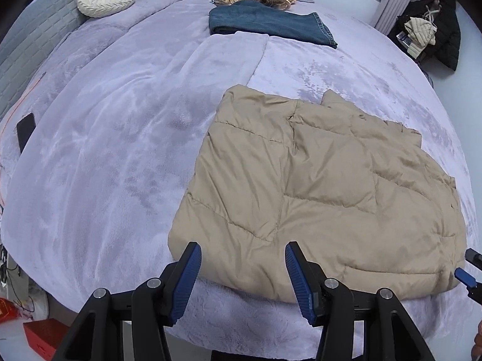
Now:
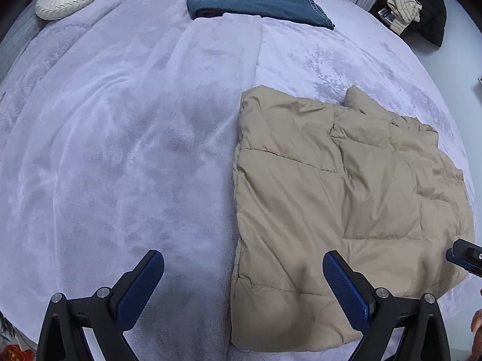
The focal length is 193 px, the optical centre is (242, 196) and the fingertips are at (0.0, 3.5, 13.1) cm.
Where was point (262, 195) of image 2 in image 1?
[216, 148]
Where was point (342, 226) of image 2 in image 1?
[282, 182]
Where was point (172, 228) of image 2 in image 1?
[160, 179]
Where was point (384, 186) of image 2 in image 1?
[328, 155]
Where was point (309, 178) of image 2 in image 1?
[256, 143]
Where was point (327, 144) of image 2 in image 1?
[280, 124]
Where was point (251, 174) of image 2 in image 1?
[213, 136]
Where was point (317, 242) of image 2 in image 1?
[254, 186]
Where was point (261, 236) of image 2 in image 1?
[208, 171]
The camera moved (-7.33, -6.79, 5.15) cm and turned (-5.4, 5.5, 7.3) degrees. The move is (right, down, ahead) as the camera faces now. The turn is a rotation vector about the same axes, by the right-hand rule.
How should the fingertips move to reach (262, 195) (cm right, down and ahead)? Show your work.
Same point in image 1: (216, 148)
Lens distortion: small
With the camera's turn undone = (216, 148) rotated by (5.4, -5.5, -7.3) degrees = (188, 132)
Parallax in x = 188 - 262 = -74 px
Pixels from centre = 188 - 242 = -54 px
Depth = (focal length * move right - pixels from centre * move ahead) / parallax = (193 * (-7.33) - (-54) * 5.15) / (-74) = (-1414.69 - (-278.1)) / (-74) = -1136.59 / (-74) = 15.4 cm
Right of the camera = (x - centre x) * depth / focal length = (262 - 242) * 15.4 / 193 = 1.6 cm
Down from the camera = (y - centre y) * depth / focal length = (195 - 196) * 15.4 / 193 = -0.1 cm
Offset = (right, down, depth) - fingertips = (1.6, -0.1, 15.4) - (0.0, 3.5, 13.1) = (1.6, -3.6, 2.3) cm
Between the fingers? no
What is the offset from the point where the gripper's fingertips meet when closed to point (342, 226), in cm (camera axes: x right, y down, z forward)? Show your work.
Same point in image 1: (282, 182)
Lens distortion: too large to triangulate
Estimated depth ≈ 16.3 cm
Right of the camera ≈ 9.4 cm
Down from the camera ≈ 2.8 cm
Offset = (right, down, depth) - fingertips = (9.4, 2.8, 16.3) - (0.0, 3.5, 13.1) = (9.4, -0.7, 3.2) cm
Between the fingers? no
